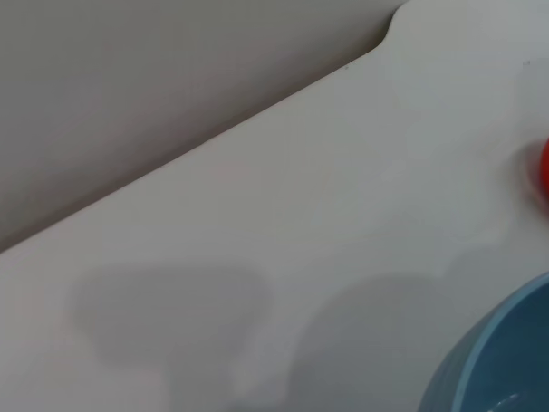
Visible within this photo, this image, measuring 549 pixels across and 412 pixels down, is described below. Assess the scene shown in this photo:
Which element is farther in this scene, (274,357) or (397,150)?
(397,150)

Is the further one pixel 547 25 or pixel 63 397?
pixel 547 25

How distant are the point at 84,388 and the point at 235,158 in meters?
0.161

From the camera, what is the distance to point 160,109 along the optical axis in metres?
0.347

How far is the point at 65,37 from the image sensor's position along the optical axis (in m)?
0.266

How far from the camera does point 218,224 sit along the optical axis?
32.9cm

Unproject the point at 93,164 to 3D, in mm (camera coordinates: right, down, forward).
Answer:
(-112, -26, 344)

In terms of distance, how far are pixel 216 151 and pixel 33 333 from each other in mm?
151

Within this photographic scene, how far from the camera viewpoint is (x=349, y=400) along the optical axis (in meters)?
0.282

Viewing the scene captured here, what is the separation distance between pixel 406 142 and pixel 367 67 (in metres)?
0.071

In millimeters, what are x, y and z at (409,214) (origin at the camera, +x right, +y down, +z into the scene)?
(83, 5, 343)

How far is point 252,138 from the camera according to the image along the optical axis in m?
0.365

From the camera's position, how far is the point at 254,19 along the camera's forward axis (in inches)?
13.51

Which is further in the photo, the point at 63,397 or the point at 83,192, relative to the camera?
the point at 83,192

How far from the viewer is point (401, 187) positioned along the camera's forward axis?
0.353 meters

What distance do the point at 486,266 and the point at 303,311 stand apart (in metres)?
0.114

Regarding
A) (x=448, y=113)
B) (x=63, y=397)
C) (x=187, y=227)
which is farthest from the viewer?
(x=448, y=113)

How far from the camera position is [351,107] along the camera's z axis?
15.17 inches

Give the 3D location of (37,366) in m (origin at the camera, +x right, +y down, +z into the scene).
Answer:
(-0.119, 0.081, 0.279)

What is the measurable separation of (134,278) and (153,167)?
4.02 inches

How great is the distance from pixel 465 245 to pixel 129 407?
0.210 m

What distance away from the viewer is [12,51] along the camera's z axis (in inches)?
9.98

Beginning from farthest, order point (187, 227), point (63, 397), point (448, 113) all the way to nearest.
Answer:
1. point (448, 113)
2. point (187, 227)
3. point (63, 397)
